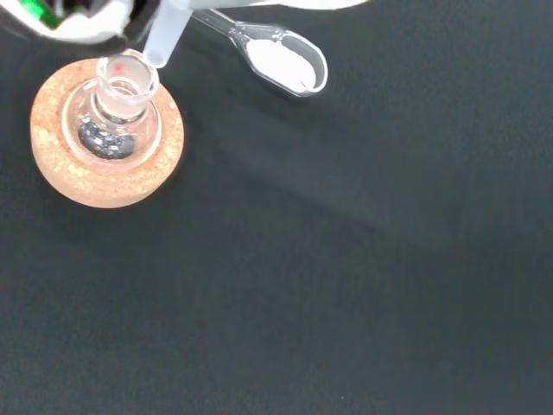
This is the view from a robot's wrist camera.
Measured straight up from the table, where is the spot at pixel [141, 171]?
Approx. 2.9 centimeters
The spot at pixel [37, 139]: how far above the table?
Approx. 2.8 centimeters
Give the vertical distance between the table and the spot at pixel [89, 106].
Approx. 3.8 centimeters
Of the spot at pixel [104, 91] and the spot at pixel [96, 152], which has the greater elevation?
The spot at pixel [104, 91]
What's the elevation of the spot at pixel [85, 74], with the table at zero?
Approx. 2.9 centimeters
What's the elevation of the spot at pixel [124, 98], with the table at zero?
Approx. 7.5 centimeters
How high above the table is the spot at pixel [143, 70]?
Approx. 8.3 centimeters
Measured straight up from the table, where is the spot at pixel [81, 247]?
Approx. 0.0 centimeters
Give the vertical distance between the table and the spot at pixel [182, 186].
Approx. 0.0 centimeters
